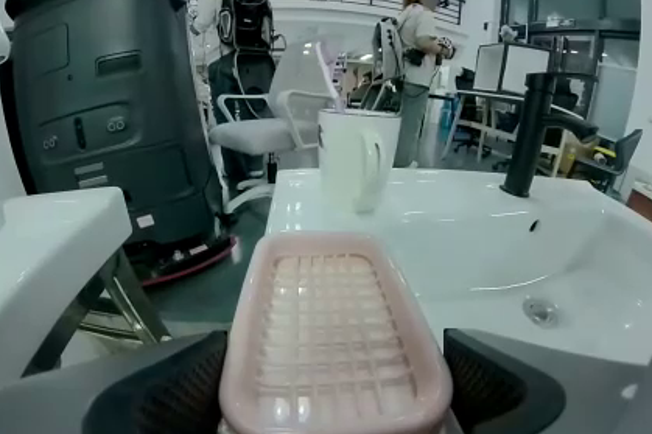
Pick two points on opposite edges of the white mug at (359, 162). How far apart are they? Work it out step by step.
True span ≈ 9.2 cm
Edge pixels: (359, 109), (359, 212)
Span in the image = 212 - 109 = 103 px
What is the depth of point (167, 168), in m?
0.599
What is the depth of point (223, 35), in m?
1.029
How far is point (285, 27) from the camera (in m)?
4.302
